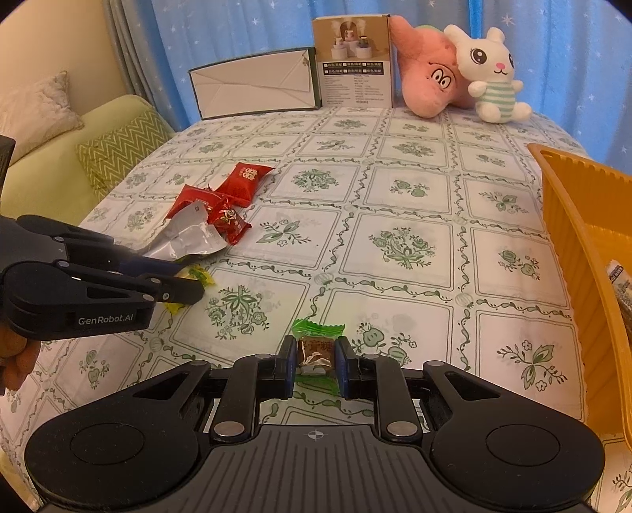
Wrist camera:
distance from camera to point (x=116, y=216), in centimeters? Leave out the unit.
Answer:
33.3
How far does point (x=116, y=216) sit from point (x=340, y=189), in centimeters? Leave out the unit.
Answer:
29.8
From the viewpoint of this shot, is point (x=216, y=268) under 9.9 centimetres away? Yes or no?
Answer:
No.
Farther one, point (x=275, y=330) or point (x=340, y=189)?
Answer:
point (x=340, y=189)
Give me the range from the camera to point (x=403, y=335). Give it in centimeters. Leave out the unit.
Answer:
17.3
